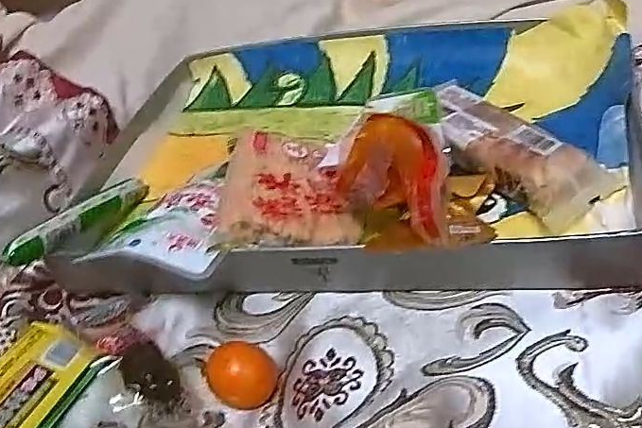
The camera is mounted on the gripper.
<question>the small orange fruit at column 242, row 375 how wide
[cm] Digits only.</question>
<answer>3.5</answer>
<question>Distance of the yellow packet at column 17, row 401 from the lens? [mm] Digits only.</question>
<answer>303</answer>
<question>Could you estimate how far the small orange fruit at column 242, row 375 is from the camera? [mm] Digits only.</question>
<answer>315</answer>
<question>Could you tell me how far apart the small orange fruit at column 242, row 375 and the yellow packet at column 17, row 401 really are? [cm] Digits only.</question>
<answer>11.9</answer>
